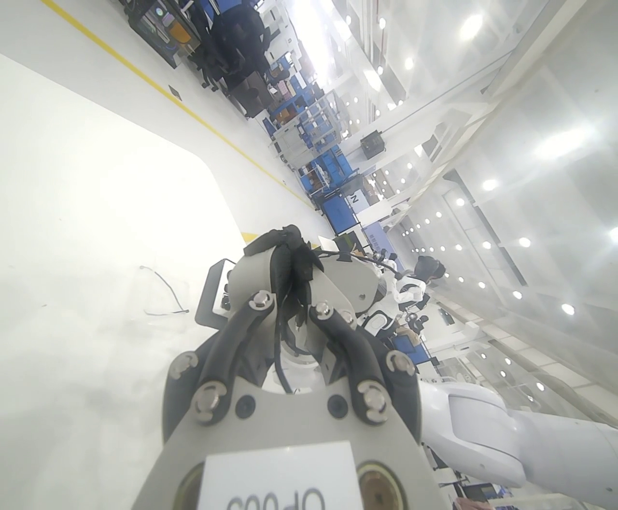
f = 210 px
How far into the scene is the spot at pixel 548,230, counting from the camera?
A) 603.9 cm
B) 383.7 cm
B)
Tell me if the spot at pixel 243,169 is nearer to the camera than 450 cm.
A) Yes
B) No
A)
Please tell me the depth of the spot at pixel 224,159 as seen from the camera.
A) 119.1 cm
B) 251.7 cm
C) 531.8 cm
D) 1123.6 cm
B)
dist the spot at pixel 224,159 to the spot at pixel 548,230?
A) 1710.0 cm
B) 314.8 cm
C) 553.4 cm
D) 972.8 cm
C)
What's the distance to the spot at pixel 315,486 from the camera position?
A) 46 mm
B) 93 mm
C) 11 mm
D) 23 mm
A)
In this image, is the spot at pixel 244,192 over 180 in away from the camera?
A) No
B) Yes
A)
